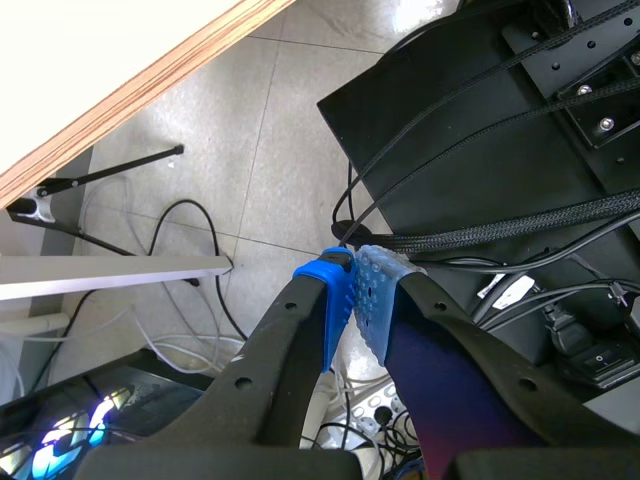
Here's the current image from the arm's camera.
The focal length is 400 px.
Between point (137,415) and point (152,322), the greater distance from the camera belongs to point (152,322).
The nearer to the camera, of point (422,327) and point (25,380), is point (422,327).
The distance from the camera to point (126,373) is 80.9 centimeters.
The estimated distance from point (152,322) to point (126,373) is 14.8 centimeters.
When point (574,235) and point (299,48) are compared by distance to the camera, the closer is point (574,235).
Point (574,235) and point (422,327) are 28.1 centimeters apart.
